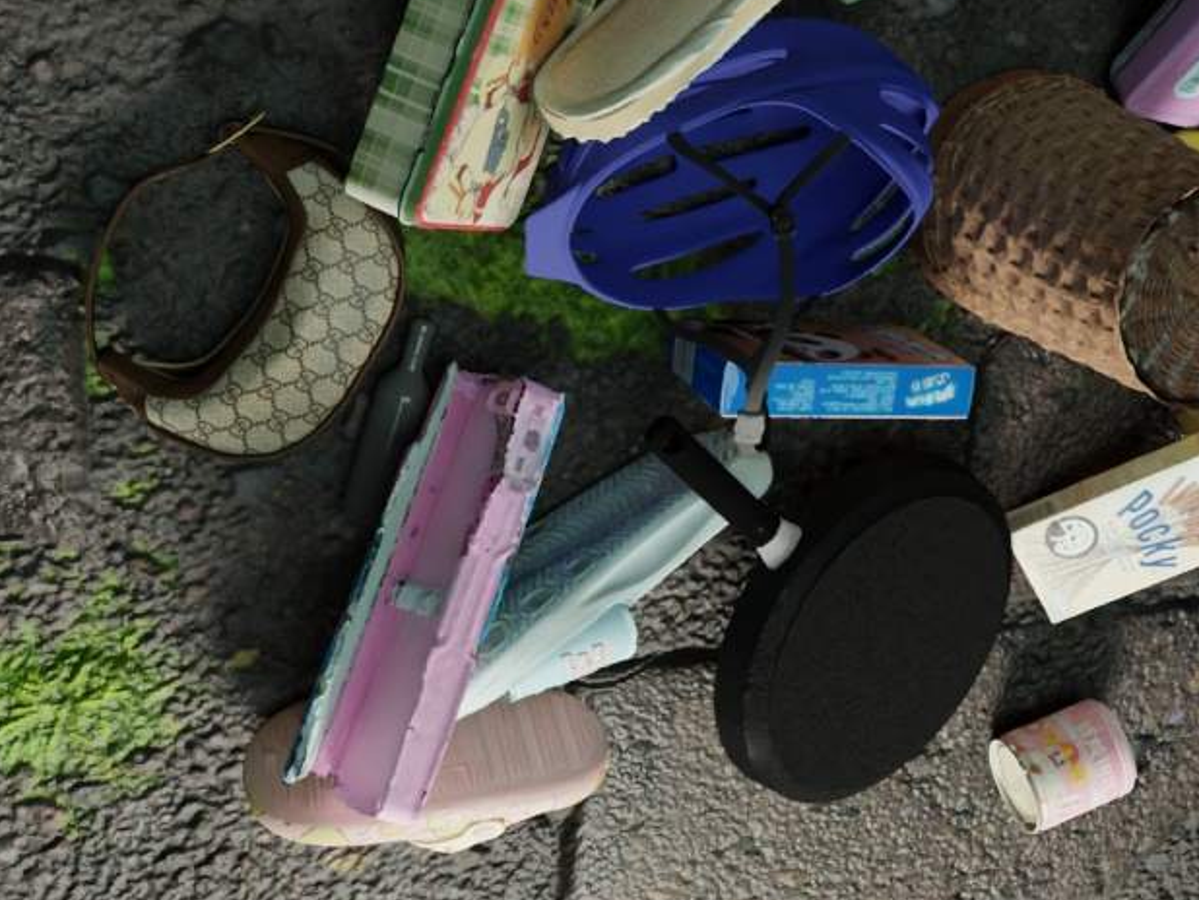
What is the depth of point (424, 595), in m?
0.86
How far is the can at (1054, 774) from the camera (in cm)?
117.7
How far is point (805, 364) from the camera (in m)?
0.98
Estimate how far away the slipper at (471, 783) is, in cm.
98.5
